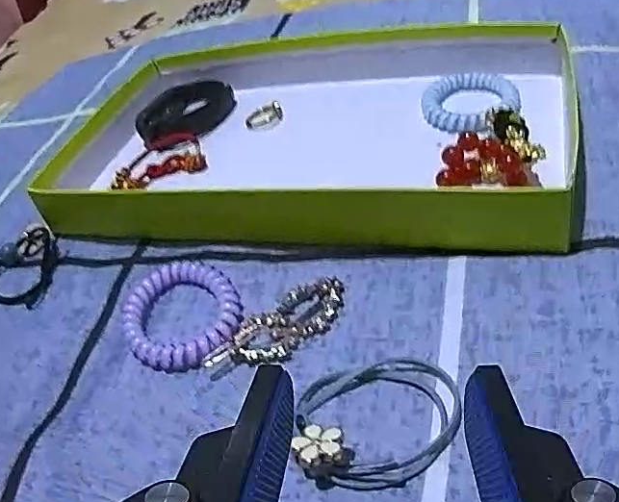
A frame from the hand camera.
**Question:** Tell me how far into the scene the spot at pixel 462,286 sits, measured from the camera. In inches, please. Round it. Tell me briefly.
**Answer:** Measured from the camera, the spot at pixel 462,286 is 9 in away.

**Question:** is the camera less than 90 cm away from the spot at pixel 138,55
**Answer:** yes

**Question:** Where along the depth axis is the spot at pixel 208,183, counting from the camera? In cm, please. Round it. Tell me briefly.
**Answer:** The depth of the spot at pixel 208,183 is 32 cm.

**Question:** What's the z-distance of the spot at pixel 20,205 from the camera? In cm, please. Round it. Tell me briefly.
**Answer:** Relative to the camera, the spot at pixel 20,205 sits at a depth of 37 cm.

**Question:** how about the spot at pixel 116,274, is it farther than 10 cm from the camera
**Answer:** yes

